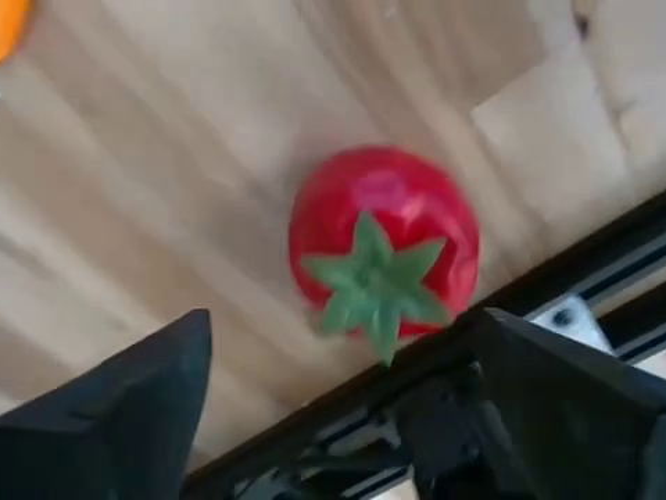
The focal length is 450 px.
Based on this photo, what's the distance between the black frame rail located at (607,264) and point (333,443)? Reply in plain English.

Point (333,443) lies at a distance from the black frame rail located at (607,264) of about 0.158 meters.

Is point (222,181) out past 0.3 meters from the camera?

nope

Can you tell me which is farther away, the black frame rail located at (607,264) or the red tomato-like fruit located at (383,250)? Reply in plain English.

Between the black frame rail located at (607,264) and the red tomato-like fruit located at (383,250), the object deeper in the scene is the black frame rail.

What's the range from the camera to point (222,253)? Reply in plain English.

The z-distance from the camera to point (222,253) is 0.194 meters.

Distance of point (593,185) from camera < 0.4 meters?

yep

